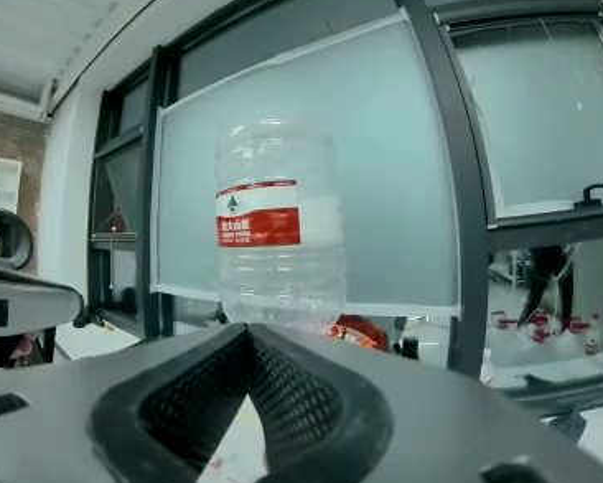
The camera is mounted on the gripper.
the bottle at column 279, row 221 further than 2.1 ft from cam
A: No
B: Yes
A
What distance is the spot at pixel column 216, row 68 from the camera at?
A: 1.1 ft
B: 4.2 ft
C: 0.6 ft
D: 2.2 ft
B
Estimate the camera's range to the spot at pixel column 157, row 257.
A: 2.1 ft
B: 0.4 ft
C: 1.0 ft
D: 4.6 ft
D
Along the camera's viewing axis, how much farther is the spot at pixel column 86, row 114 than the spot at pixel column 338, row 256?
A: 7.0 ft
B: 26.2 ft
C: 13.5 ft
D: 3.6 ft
D
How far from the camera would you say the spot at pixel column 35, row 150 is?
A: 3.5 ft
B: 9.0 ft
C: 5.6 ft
C
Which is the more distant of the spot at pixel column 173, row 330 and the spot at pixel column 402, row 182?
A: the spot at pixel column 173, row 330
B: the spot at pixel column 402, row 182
A
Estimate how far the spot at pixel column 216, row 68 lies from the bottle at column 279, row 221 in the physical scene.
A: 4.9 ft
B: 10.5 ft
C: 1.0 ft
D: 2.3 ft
A
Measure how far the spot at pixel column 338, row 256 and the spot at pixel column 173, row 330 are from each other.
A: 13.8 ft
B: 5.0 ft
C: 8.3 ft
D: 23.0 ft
B
